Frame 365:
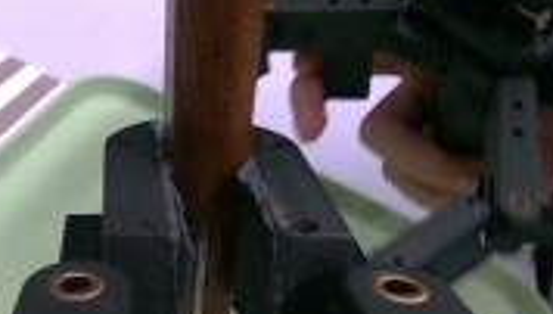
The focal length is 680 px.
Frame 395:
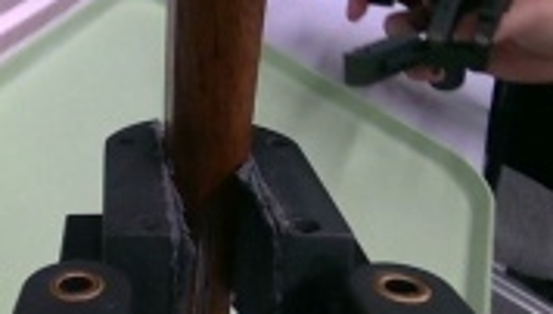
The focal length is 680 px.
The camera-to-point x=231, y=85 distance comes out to 9cm.
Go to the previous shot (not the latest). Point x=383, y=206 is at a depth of 37cm.
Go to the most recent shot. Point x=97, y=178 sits 31cm from the camera.
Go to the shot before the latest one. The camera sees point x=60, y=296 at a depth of 7cm.
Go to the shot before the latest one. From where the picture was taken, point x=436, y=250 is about 19cm away.
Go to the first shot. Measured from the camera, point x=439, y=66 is 24cm away.
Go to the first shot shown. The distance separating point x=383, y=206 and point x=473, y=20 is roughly 16cm.
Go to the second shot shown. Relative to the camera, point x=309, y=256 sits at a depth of 8cm.
